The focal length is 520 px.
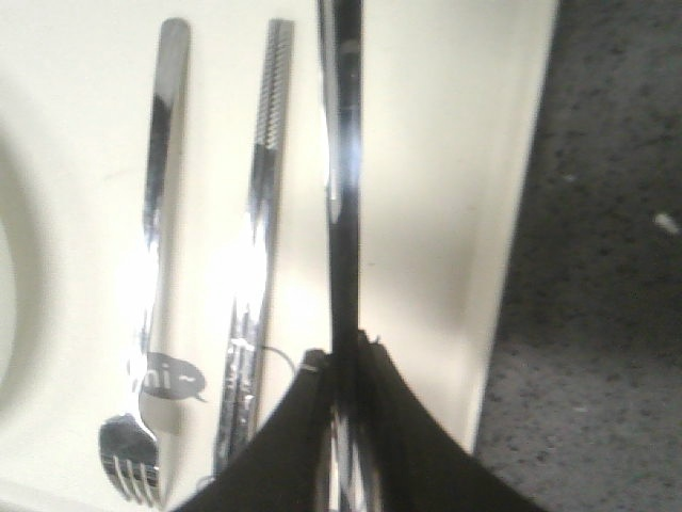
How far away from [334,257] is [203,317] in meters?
0.11

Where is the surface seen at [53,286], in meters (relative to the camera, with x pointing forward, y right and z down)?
(0.204, -0.109, 0.016)

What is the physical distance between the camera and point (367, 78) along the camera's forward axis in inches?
6.55

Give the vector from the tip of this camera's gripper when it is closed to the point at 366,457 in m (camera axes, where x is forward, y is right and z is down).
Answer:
(-0.023, 0.002, 0.006)

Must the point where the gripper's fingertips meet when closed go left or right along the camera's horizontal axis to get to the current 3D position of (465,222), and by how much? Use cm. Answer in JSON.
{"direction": "right", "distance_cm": 3.8}

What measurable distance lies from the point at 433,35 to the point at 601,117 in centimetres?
5.6

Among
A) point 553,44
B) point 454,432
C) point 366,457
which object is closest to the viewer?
point 366,457

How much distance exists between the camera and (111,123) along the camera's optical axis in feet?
0.61

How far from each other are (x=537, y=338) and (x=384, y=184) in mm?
71

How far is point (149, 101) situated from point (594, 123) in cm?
14.4

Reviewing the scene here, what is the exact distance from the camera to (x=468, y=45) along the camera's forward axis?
159 millimetres

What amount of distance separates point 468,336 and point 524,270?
2.8cm

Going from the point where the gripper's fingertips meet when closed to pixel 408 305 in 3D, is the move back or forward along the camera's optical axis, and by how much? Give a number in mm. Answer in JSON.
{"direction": "forward", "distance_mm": 60}

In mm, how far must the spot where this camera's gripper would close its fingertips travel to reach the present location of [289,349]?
76

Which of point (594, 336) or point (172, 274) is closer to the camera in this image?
point (594, 336)

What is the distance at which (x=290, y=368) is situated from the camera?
0.19m

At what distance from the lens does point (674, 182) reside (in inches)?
6.13

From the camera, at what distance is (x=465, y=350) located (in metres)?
0.17

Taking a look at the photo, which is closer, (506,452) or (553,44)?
(553,44)

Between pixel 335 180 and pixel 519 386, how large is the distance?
12.1 centimetres

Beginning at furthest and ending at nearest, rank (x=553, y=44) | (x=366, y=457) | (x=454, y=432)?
(x=454, y=432) → (x=553, y=44) → (x=366, y=457)

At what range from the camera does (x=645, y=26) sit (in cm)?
15.1

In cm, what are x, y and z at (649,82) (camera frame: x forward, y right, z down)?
(15.3, 9.0, -4.6)

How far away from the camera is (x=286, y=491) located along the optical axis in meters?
0.07

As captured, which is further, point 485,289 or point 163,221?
point 163,221

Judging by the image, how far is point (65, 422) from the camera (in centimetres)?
21.5

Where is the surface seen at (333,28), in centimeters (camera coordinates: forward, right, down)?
(8.0, -0.1, -3.3)
